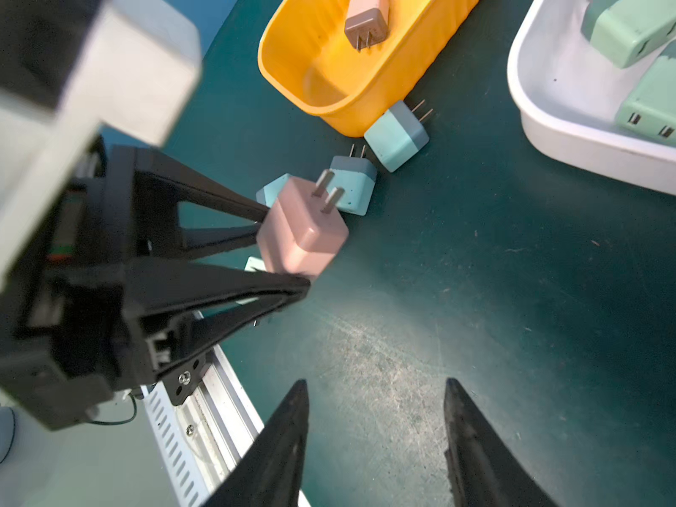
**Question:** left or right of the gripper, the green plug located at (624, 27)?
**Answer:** To line up with the green plug located at (624, 27), the gripper must shift right.

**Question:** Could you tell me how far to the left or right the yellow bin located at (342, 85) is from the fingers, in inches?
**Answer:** The TCP must translate sideways to align with the yellow bin located at (342, 85), by 1.4 inches to the left.

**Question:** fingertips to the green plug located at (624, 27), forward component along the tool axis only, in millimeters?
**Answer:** The along-axis distance from the fingertips to the green plug located at (624, 27) works out to 169 millimeters.

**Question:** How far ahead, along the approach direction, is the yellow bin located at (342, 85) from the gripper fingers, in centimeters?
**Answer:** Looking down the gripper's axis, the fingertips are behind the yellow bin located at (342, 85) by 29.7 centimeters.

